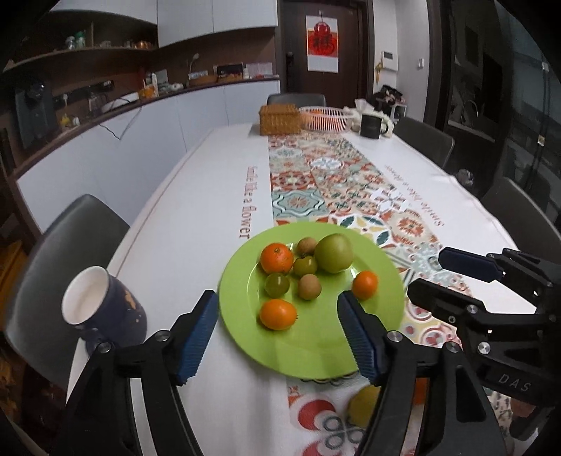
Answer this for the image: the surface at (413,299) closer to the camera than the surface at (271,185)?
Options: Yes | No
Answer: Yes
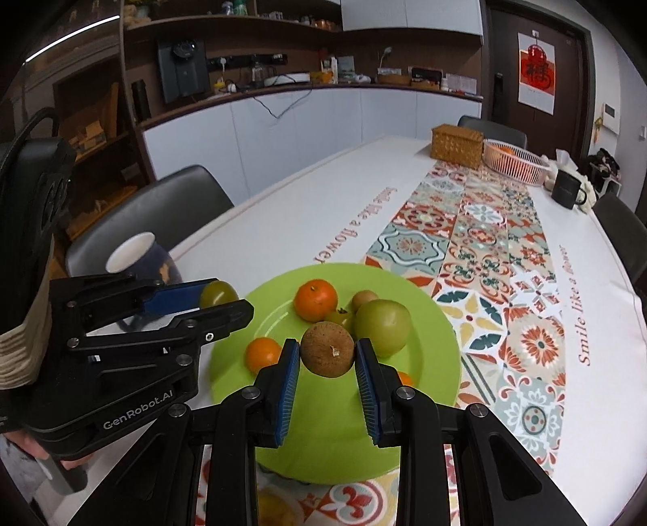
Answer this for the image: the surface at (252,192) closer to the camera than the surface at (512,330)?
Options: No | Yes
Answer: No
